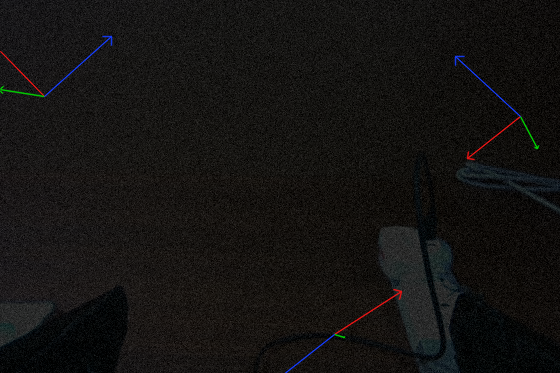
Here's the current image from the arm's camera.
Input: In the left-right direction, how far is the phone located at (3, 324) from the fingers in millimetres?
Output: It comes to 268 millimeters to the left.
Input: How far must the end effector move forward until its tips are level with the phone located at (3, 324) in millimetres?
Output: 156 millimeters from the fingertips.
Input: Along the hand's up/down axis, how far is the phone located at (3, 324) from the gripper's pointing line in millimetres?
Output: Should be 176 millimeters down.
